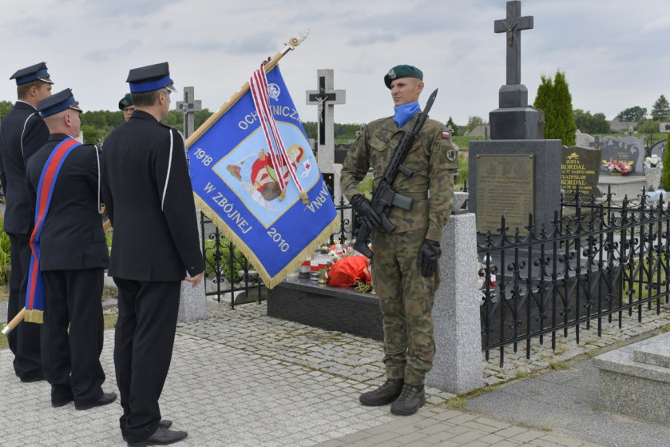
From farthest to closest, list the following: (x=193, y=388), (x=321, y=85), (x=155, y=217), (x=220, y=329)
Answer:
(x=321, y=85) → (x=220, y=329) → (x=193, y=388) → (x=155, y=217)

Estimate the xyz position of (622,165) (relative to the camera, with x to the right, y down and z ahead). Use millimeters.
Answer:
(7935, -1609, 22450)

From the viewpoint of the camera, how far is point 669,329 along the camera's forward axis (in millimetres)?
7307

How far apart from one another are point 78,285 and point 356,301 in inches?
107

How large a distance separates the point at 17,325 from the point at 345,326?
2.80 m

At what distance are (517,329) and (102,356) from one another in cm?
333

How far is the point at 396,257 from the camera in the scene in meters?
5.08

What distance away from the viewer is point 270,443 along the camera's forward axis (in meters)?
4.55

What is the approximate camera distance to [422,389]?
16.9 ft

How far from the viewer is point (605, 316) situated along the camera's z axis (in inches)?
308

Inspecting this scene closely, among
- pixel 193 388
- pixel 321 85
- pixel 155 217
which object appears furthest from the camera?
pixel 321 85

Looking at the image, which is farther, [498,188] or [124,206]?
[498,188]

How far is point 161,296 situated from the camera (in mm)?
4455

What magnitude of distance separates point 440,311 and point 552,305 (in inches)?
82.1

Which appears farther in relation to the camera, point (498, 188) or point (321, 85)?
point (321, 85)

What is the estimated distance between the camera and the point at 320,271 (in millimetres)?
7504

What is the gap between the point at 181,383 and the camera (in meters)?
5.74

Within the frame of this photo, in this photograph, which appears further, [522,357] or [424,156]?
[522,357]

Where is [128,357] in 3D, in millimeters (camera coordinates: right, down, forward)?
(-1174, 765, 4540)

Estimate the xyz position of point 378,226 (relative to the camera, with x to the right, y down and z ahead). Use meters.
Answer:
(0.28, 0.02, 5.09)

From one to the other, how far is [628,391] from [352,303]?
2679 mm

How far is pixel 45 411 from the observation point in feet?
16.9

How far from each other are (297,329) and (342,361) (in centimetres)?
120
